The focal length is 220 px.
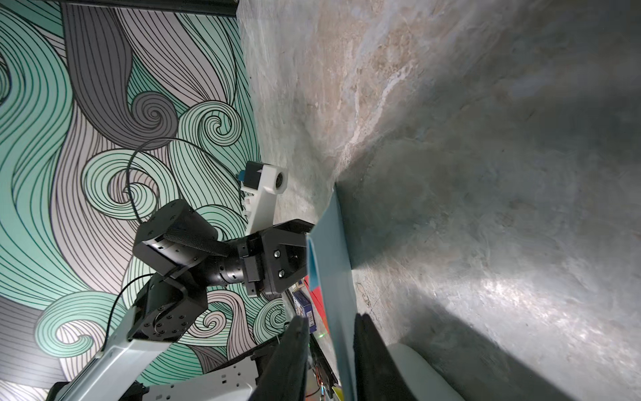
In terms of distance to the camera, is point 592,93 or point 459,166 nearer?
point 592,93

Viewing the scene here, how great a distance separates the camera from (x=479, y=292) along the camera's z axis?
0.455 feet

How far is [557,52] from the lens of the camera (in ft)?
0.285

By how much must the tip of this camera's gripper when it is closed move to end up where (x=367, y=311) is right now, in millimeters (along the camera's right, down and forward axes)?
(49, 77, 176)

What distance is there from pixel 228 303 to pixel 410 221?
0.794m

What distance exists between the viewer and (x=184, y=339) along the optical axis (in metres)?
0.736

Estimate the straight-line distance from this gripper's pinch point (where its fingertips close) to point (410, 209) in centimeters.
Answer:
10.7

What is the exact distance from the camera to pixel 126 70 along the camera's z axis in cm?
51.3

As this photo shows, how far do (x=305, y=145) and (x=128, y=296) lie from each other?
2.200ft

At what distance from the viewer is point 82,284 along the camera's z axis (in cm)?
56.9

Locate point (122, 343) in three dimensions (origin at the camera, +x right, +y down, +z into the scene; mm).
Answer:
(-253, 167, 277)

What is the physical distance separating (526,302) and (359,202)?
0.463ft

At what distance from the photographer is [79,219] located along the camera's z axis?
536mm

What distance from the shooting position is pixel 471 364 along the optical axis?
0.516 ft

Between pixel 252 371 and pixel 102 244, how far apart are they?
47.8cm

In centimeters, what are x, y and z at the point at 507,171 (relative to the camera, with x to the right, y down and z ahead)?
(8.9, -1.2, 11.1)

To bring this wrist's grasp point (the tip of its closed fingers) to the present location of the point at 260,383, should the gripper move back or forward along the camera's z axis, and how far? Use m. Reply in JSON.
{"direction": "back", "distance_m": 0.033}

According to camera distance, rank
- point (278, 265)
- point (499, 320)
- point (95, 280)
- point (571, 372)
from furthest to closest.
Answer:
point (95, 280), point (278, 265), point (499, 320), point (571, 372)

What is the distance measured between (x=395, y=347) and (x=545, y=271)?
0.146m

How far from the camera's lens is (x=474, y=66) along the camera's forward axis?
112 mm

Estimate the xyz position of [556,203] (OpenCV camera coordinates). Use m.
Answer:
(0.100, 0.002, 0.098)

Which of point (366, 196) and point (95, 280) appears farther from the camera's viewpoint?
point (95, 280)

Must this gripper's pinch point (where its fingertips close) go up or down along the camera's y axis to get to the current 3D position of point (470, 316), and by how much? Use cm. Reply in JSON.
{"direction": "down", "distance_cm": 2.3}

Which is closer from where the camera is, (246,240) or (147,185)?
(246,240)

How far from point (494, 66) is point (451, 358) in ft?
0.608

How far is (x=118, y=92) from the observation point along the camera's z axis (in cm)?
51.5

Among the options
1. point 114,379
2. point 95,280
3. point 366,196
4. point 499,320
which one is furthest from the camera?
point 95,280
